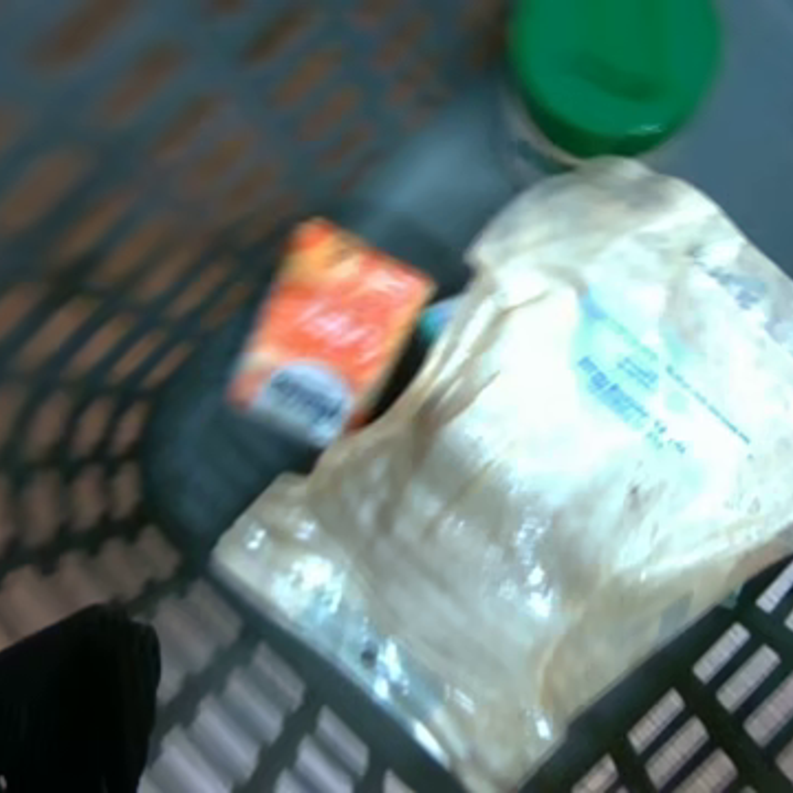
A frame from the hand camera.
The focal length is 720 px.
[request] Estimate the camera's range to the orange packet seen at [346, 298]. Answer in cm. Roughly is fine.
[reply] The orange packet seen at [346, 298] sits about 27 centimetres away.
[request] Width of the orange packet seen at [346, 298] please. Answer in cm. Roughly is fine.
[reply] About 5 centimetres across.
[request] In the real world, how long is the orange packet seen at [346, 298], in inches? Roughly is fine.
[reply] Maybe 3 inches.
